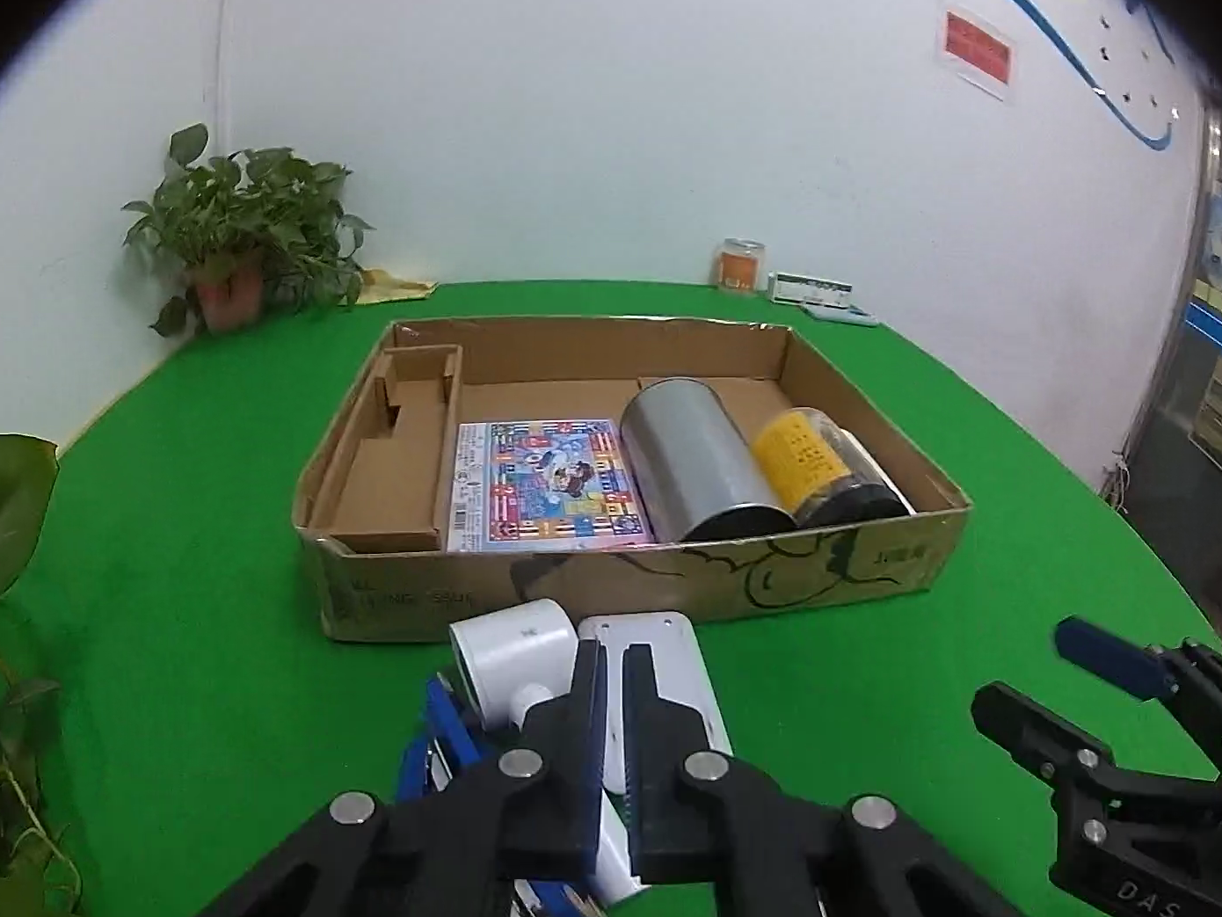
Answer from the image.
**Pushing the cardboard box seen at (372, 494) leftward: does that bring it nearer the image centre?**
no

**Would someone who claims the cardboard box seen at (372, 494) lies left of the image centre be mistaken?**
no

